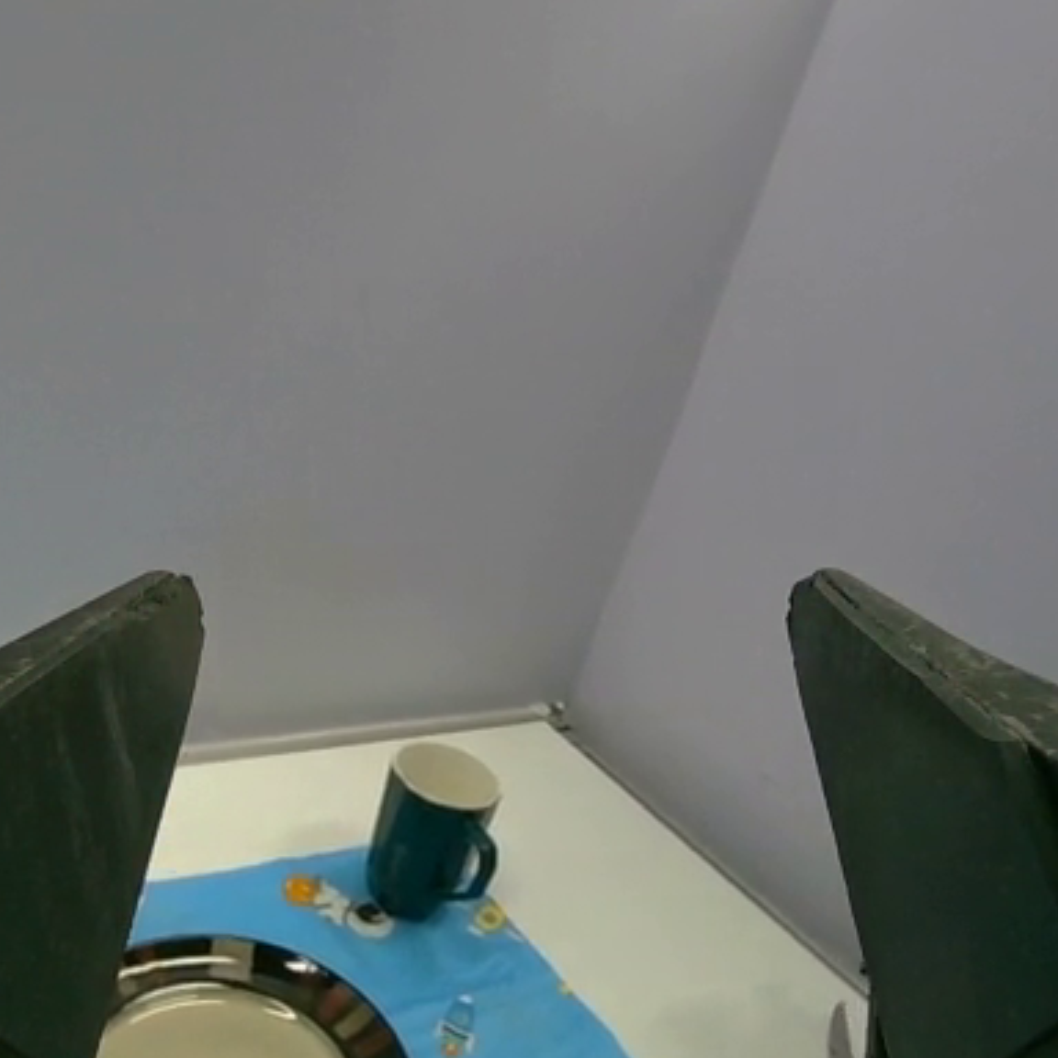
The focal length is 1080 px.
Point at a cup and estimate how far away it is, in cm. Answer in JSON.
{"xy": [439, 797], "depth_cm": 76.2}
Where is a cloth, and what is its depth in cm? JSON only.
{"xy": [502, 1040], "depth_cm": 70.7}
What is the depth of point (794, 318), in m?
1.027
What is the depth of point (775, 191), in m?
1.048
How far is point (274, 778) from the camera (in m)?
0.901
